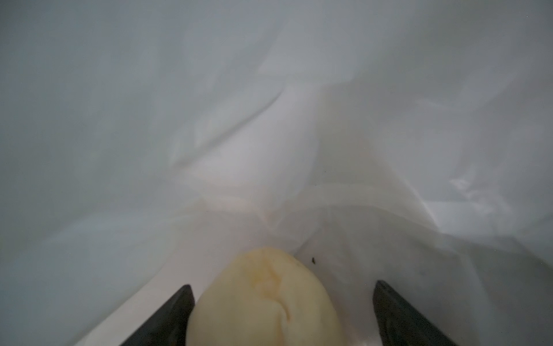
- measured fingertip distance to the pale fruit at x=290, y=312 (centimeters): 1.6
